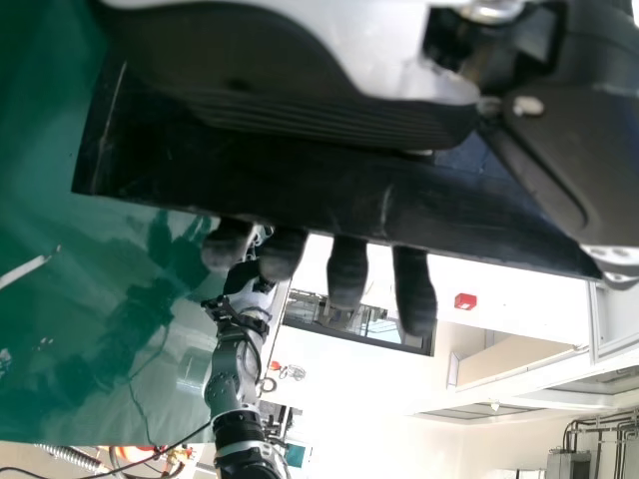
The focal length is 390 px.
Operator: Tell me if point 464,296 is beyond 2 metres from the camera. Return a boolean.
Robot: False
